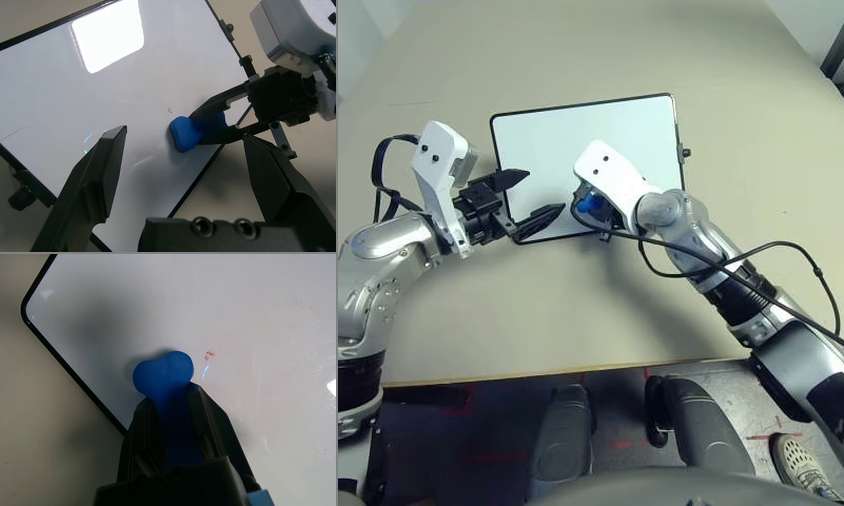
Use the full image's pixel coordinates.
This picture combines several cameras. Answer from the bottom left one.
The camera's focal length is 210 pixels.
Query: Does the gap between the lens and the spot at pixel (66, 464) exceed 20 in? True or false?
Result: false
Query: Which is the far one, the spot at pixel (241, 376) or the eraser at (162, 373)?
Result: spot at pixel (241, 376)
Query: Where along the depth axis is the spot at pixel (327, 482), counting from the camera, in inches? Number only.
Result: 5.7
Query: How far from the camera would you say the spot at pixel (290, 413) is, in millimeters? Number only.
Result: 142
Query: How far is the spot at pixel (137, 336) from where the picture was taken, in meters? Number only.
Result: 0.152
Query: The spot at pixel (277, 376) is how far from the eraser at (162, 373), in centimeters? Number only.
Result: 8.0
